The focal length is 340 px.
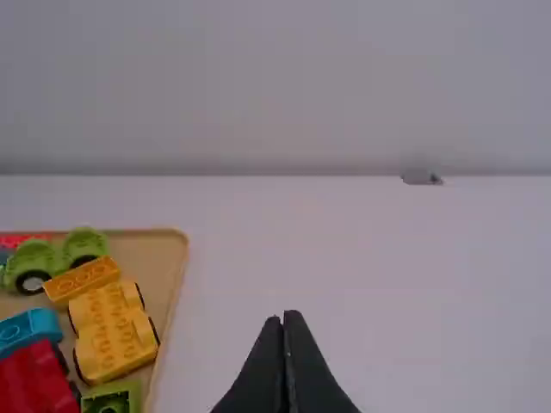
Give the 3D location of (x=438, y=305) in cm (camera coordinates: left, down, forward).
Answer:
(-15.7, 9.7, 33.8)

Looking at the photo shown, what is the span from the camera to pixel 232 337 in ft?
1.00

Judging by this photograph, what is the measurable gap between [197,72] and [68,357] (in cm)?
40.2

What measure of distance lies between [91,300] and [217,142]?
13.02 inches

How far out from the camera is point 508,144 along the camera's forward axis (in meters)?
0.58

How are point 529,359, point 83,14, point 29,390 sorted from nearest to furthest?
point 29,390 < point 529,359 < point 83,14

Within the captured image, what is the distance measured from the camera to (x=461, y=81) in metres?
0.52

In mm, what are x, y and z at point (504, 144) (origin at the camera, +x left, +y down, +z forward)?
(-388, -114, 583)

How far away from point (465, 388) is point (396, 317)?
0.257 ft

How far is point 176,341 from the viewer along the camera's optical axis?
0.985ft

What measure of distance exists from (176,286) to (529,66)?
0.60 meters

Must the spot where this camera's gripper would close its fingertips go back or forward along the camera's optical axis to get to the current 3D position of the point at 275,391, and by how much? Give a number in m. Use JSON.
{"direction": "back", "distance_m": 0.035}

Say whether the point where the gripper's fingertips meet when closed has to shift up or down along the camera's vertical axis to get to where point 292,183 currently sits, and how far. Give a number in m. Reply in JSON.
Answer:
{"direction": "up", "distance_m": 0.077}

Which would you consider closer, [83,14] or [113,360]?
[113,360]

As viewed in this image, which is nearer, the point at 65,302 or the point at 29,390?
the point at 29,390

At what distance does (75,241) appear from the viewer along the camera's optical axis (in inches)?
14.85

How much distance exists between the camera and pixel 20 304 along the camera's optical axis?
0.33 m

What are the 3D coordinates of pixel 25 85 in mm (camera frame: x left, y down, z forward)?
(389, -188, 503)

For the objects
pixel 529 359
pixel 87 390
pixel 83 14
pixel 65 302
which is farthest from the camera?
pixel 83 14

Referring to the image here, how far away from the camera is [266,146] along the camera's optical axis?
1.877ft

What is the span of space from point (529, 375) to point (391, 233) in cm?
20.3

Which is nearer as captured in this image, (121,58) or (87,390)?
(87,390)

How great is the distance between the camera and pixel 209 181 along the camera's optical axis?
0.55 metres

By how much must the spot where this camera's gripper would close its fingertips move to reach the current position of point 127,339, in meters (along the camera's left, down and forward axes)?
(0.127, 0.072, 0.178)

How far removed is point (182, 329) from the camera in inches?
12.24

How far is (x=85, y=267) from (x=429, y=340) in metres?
0.34

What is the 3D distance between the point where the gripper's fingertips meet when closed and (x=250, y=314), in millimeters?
243
